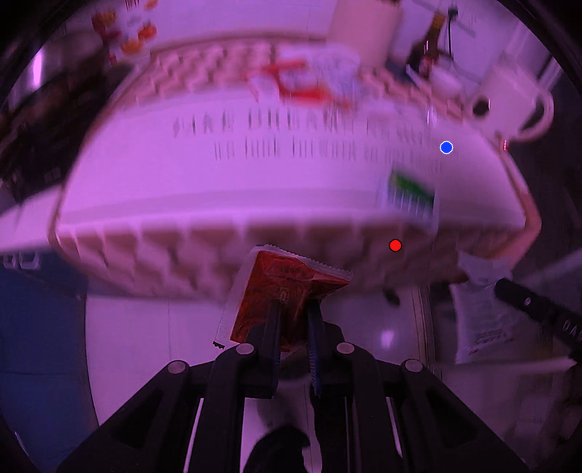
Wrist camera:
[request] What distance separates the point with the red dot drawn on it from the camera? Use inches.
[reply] 12.8
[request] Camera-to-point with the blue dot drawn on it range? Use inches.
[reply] 12.7
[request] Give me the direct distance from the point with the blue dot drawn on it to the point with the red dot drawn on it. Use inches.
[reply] 9.0
